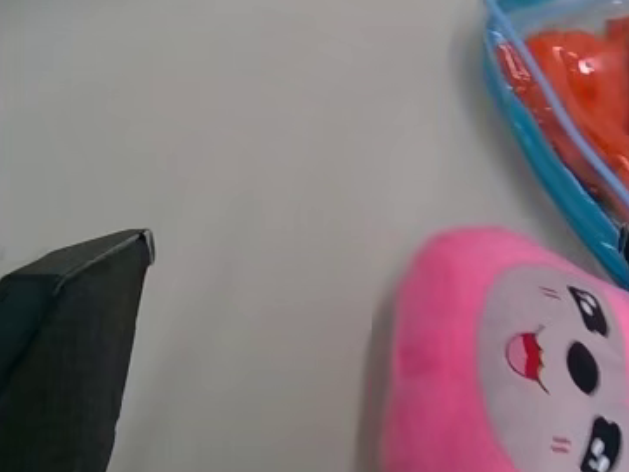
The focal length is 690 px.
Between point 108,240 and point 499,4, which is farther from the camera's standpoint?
point 499,4

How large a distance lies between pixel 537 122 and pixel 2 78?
24.1cm

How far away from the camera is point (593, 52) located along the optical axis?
28.5cm

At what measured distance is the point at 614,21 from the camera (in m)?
0.317

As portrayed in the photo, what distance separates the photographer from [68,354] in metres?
0.074

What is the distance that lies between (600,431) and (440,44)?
8.33 inches

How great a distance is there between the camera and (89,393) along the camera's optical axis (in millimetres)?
80

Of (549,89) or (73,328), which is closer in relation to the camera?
(73,328)

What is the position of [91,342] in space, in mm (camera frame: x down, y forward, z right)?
(12, 81, -25)

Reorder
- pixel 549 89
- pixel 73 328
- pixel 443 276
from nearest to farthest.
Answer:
pixel 73 328 → pixel 443 276 → pixel 549 89

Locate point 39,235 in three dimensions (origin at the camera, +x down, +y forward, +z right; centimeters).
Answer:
(-0.1, 27.2, -10.6)

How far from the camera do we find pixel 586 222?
0.800 ft

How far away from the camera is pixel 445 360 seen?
171 mm

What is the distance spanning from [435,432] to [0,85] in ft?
0.844

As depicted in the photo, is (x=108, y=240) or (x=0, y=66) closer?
(x=108, y=240)

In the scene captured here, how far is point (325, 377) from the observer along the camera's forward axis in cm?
23.3

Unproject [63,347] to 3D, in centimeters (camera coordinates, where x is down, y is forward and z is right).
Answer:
(1.1, 7.3, -2.6)

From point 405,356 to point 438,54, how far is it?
0.602ft

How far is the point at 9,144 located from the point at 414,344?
0.206m

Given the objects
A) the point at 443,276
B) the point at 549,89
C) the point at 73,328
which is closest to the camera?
the point at 73,328

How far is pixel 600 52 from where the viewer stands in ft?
0.941

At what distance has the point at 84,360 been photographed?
0.079 meters
